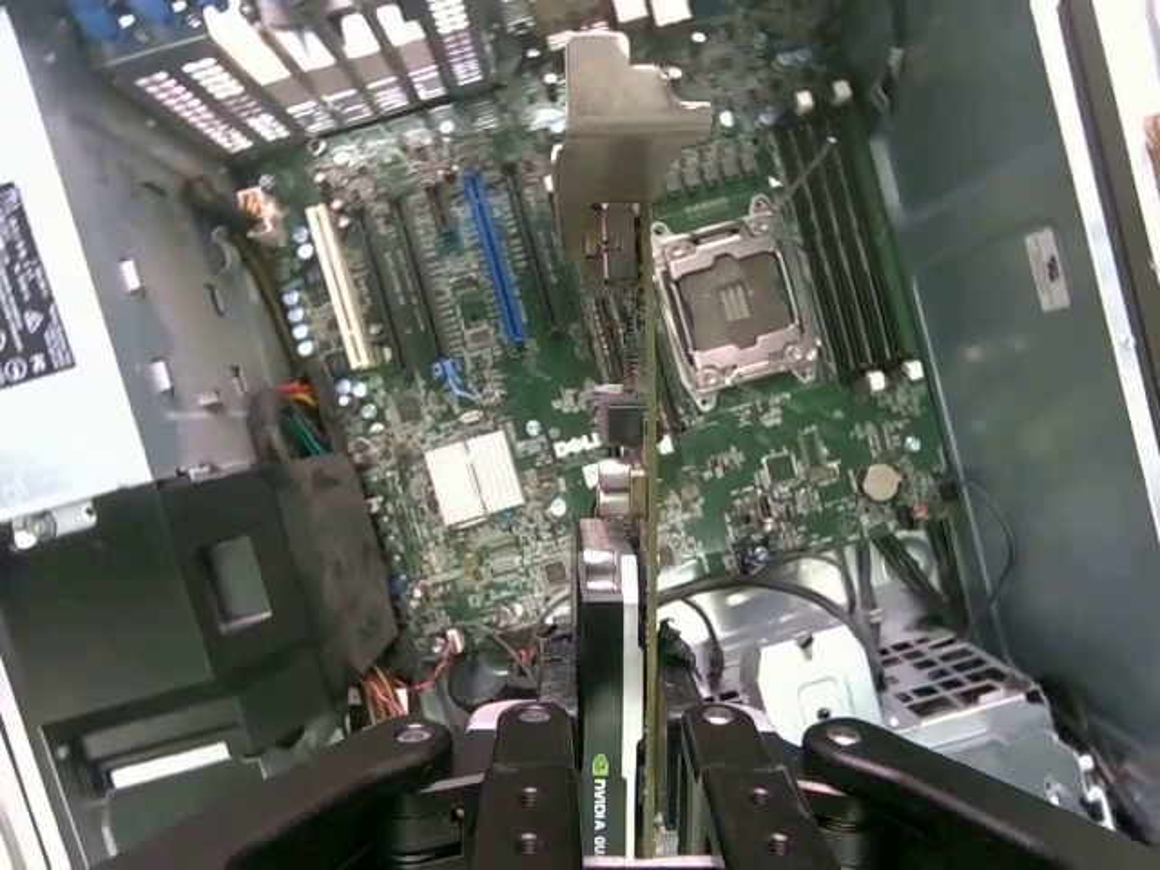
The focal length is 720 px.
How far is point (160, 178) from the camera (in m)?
0.302
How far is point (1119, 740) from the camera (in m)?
0.305
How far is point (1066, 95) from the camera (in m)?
0.231
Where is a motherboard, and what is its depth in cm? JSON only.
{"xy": [464, 354], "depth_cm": 38.1}
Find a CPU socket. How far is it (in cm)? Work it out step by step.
Location: (734, 303)
Edges: (714, 225), (755, 377)
Size in pixels = sqrt((755 - 714)**2 + (377 - 225)**2) = 157 px
Actual size ~ 8.3 cm
Depth = focal length * actual size / size in pixels = 720 * 8.3 / 157 = 38.1 cm
